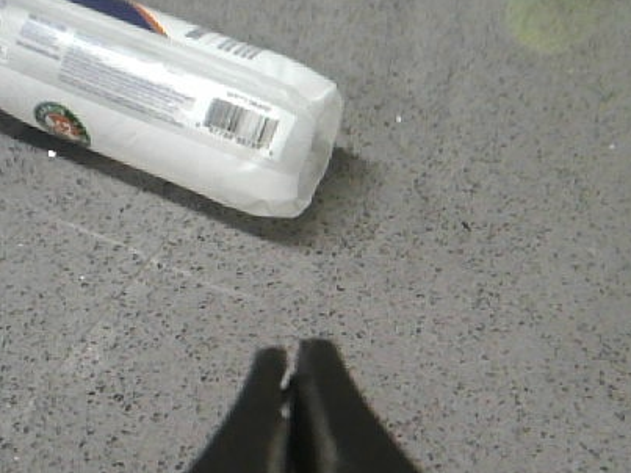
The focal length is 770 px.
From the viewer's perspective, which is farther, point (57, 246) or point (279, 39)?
point (279, 39)

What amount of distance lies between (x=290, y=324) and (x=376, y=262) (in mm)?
56

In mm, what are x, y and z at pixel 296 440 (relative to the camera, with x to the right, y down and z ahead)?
(-2, 24, 92)

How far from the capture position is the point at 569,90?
18.55 inches

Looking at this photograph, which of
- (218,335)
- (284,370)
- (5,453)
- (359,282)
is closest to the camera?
(284,370)

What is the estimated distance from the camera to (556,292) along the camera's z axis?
0.372m

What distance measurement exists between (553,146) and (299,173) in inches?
6.87

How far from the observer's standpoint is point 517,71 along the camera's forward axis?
1.565 ft

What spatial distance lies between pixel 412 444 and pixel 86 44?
0.220 meters

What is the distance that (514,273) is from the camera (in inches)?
14.79

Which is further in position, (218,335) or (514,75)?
(514,75)

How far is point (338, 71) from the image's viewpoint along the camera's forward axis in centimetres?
45.6

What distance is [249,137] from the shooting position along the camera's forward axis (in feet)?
1.077

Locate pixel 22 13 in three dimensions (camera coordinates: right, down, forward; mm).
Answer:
(-133, -101, 344)

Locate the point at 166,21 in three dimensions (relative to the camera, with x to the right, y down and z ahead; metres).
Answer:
(-0.069, -0.100, 0.351)

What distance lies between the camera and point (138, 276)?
0.346 meters

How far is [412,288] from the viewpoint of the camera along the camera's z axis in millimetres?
362

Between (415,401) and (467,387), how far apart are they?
0.080 feet

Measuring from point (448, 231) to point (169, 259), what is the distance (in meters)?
0.138

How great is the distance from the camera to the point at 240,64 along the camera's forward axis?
1.100 ft

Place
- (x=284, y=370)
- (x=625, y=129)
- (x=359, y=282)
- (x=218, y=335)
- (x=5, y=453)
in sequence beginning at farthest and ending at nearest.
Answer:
1. (x=625, y=129)
2. (x=359, y=282)
3. (x=218, y=335)
4. (x=5, y=453)
5. (x=284, y=370)

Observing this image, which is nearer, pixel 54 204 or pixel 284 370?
pixel 284 370

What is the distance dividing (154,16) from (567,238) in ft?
0.756
